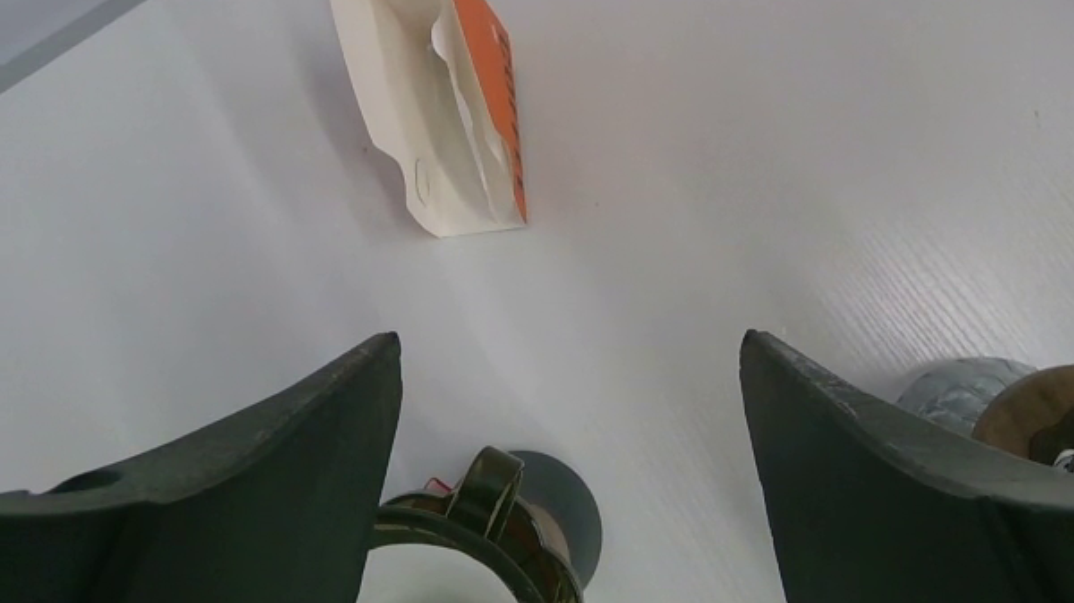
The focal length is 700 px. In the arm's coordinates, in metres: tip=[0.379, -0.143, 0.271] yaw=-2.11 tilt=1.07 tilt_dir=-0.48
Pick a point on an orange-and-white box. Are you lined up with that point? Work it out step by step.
Orange-and-white box: pixel (403, 61)
Going straight down, the gripper lands at: (630, 379)
Error right in the image ≈ -0.115 m
Error up in the image ≈ 0.170 m
Image right, in the arm's axes = (cos(yaw), sin(yaw)) = (cos(-2.11), sin(-2.11)) = (-0.513, -0.858)
Image up, in the arm's axes = (-sin(yaw), cos(yaw)) = (0.858, -0.513)
Move = error right × image right + error up × image up = -0.115 × (-0.513, -0.858) + 0.170 × (0.858, -0.513) = (0.205, 0.011) m
New position = tip + move = (0.379, -0.143) + (0.205, 0.011) = (0.584, -0.132) m
Distance to move = √(0.205² + 0.011²) = 0.205 m
Lined up (within 0.02 m)? 0.205 ≥ 0.02, so no
